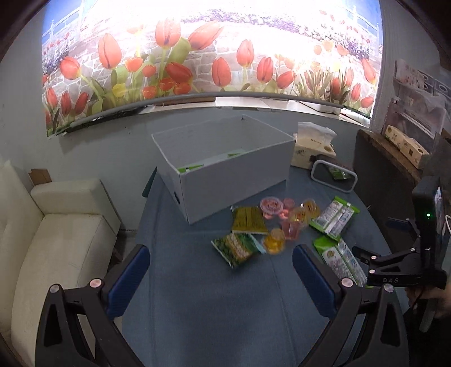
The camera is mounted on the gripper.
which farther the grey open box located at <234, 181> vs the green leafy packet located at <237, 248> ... grey open box
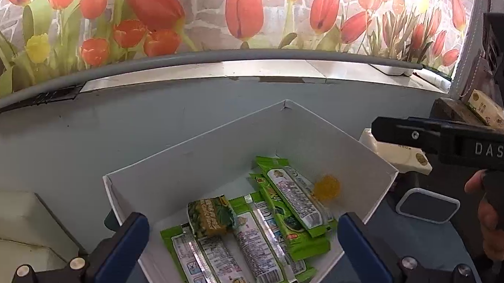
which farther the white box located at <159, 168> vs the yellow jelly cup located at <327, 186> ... yellow jelly cup
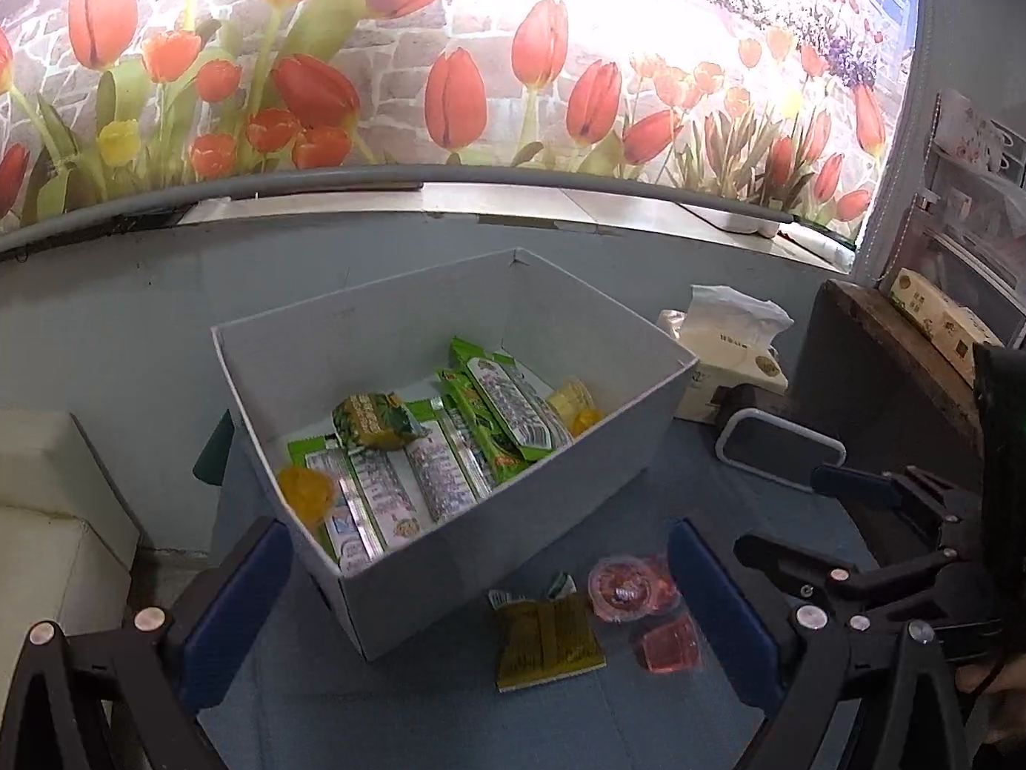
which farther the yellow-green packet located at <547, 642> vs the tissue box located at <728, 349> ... tissue box
